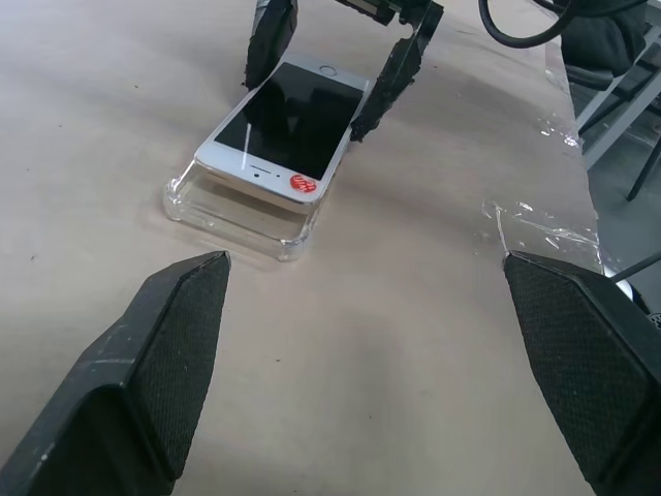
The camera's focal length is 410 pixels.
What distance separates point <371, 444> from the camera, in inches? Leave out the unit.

4.7

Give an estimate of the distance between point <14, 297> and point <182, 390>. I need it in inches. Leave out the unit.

3.2

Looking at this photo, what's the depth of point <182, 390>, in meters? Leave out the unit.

0.072

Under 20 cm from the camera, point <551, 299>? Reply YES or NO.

YES

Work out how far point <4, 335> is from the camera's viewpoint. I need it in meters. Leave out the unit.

0.110

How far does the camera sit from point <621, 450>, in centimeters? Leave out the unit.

6.2

